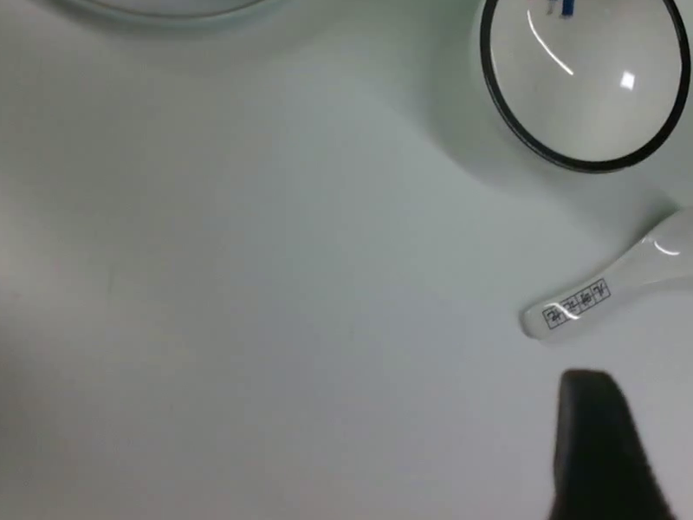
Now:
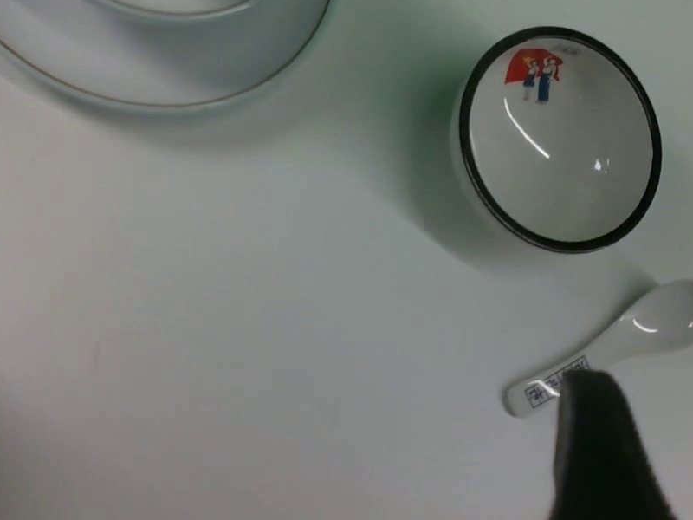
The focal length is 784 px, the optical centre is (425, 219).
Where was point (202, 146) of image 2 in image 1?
[214, 59]
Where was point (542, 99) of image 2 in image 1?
[567, 13]
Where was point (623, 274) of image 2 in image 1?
[645, 195]
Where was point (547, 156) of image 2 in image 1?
[571, 73]
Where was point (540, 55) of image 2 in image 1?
out of view
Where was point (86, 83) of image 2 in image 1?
out of view
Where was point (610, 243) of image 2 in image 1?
[633, 163]
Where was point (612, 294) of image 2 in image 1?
[634, 216]
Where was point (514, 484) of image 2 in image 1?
[530, 404]
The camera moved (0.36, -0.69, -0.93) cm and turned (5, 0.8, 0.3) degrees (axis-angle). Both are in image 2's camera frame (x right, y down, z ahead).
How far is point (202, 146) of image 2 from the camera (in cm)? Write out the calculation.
Same point in image 1: (214, 59)
Lens distortion: small
Without the rotation = (214, 59) rotated by (-5, -0.8, -0.3) degrees = (205, 130)
Parallax in y = 130 − 146 = -16 px
Pixels from centre = 130 − 219 = -89 px
Depth = (focal length × move down − pixels from centre × move ahead) / parallax = (784 × (-0.69) − (-89) × (-0.93)) / (-16) = (-540.96 − 82.77) / (-16) = -623.73 / (-16) = 39.0 cm
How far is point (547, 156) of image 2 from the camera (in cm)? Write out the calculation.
Same point in image 1: (571, 73)
Lens distortion: small
Without the rotation = (571, 73) rotated by (-5, -0.8, -0.3) degrees = (557, 142)
Parallax in y = 142 − 156 = -14 px
Pixels from centre = 142 − 219 = -77 px
Depth = (focal length × move down − pixels from centre × move ahead) / parallax = (784 × (-0.69) − (-77) × (-0.93)) / (-14) = (-540.96 − 71.61) / (-14) = -612.57 / (-14) = 43.8 cm
